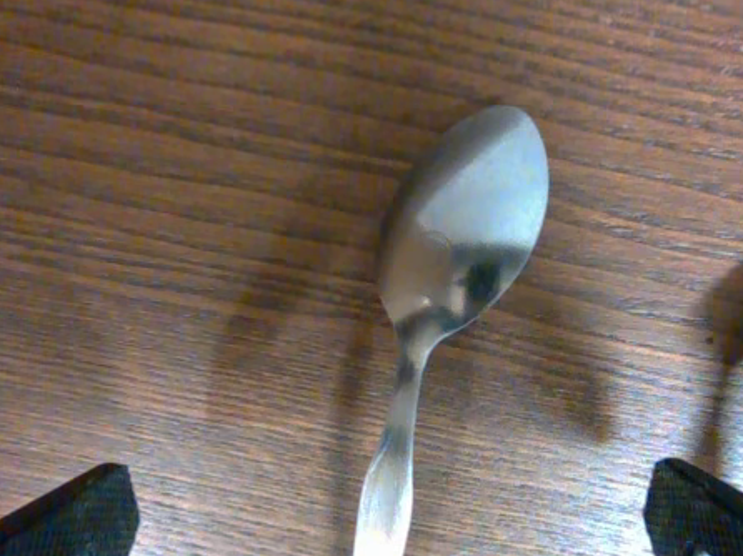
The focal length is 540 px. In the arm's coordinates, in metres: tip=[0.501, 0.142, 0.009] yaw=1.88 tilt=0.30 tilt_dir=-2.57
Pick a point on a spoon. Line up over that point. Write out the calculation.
Spoon: at (462, 225)
Going straight down, the gripper lands at: (393, 471)
Offset right in the image ≈ 0.011 m
Offset up in the image ≈ 0.046 m
Image right, in the arm's axes = (cos(yaw), sin(yaw)) = (cos(1.88), sin(1.88)) = (-0.304, 0.953)
Image up, in the arm's axes = (-sin(yaw), cos(yaw)) = (-0.953, -0.304)
Move = offset right × image right + offset up × image up = 0.011 × (-0.304, 0.953) + 0.046 × (-0.953, -0.304) = (-0.047, -0.004) m
Target = tip + move = (0.501, 0.142) + (-0.047, -0.004) = (0.454, 0.138) m
Distance to move = √((-0.047)² + (-0.004)²) = 0.047 m
Lined up to begin with (within 0.02 m)? 0.047 ≥ 0.02, so no
